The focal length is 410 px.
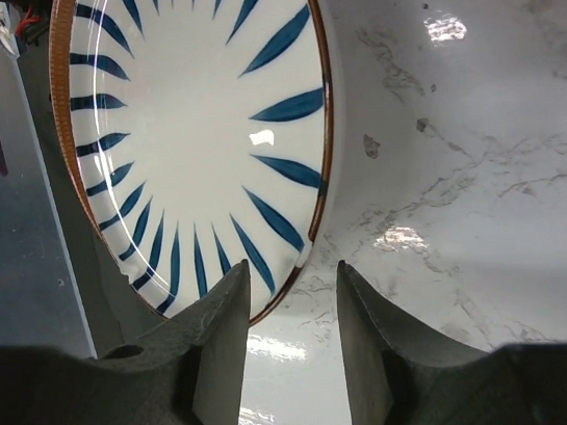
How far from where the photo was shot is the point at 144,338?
0.281ft

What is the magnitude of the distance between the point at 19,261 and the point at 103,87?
286 mm

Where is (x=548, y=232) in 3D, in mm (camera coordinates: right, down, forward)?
(99, 7, 148)

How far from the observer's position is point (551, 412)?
0.030m

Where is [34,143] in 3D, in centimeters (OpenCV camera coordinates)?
(-21.3, -5.9, 35.4)

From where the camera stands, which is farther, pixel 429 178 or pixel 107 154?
pixel 107 154

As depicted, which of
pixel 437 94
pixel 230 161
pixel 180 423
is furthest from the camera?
pixel 230 161

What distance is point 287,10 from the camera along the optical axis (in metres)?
0.150

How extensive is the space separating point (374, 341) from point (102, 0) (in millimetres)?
227

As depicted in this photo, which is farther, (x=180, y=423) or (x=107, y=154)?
(x=107, y=154)

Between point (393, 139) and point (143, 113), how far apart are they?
140 mm

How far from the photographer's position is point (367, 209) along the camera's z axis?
0.621 feet

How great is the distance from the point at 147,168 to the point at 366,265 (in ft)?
0.445

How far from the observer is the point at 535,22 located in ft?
0.446

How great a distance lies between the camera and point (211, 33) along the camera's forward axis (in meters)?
0.186

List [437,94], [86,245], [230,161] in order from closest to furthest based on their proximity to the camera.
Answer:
[437,94] < [230,161] < [86,245]

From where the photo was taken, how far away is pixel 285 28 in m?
0.153

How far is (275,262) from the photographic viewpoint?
17.4 cm

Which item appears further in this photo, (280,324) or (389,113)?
(280,324)

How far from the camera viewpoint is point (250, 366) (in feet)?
0.868

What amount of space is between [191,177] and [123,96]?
0.224 ft

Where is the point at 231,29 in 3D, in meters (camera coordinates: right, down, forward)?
(-0.022, -0.079, 0.176)

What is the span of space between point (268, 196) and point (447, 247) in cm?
8.0
